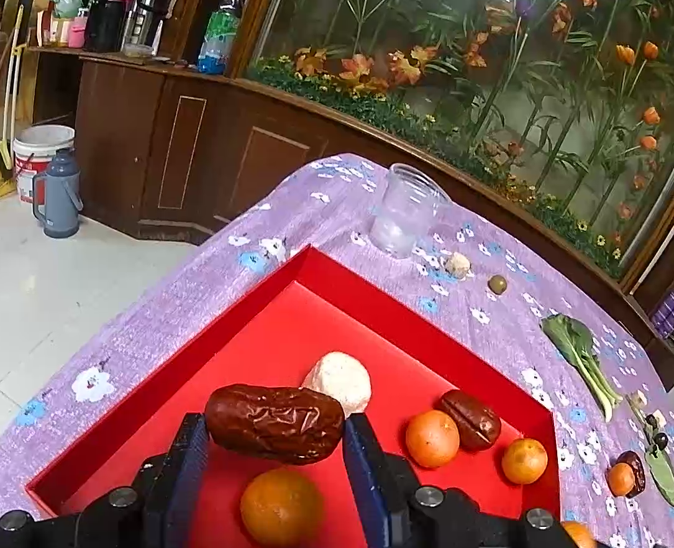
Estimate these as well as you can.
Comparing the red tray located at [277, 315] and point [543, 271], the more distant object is point [543, 271].
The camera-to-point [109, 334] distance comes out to 189 millimetres.
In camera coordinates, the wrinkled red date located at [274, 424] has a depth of 110 millimetres.
